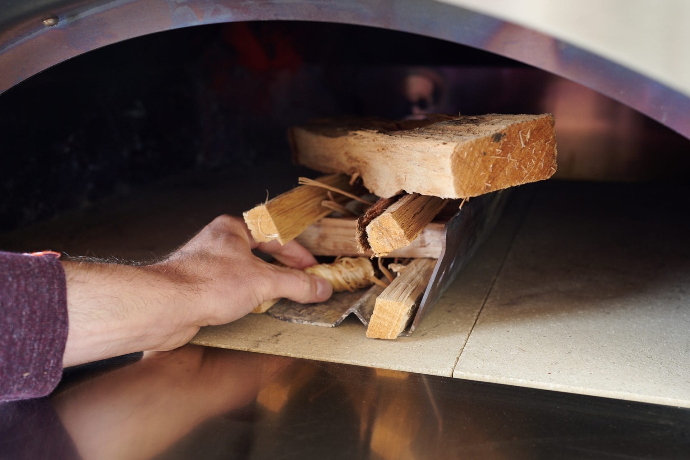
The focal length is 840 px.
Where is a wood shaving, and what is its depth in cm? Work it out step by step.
Position in the image: (330, 188)
Edge pixels: (298, 178), (372, 203)
Apparent size = √((372 - 298)² + (203 - 178)²) = 78 px
Real size ≈ 6.3 cm
Distance = focal length × real size / apparent size = 840 × 6.3 / 78 = 67.8 cm
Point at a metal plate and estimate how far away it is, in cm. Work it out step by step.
Position in the image: (461, 245)
Edge pixels: (404, 334), (498, 191)
Apparent size = √((498 - 404)² + (334 - 191)²) = 171 px
Real size ≈ 13.4 cm
Distance = focal length × real size / apparent size = 840 × 13.4 / 171 = 65.8 cm
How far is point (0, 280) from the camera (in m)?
0.49
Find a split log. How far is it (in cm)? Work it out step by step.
Position in the image: (432, 153)
Edge pixels: (294, 151), (555, 153)
Apparent size = √((555 - 294)² + (153 - 151)²) = 261 px
Real size ≈ 18.3 cm
Distance = focal length × real size / apparent size = 840 × 18.3 / 261 = 58.9 cm
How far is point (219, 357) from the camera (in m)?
0.58
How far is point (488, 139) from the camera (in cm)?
56.1
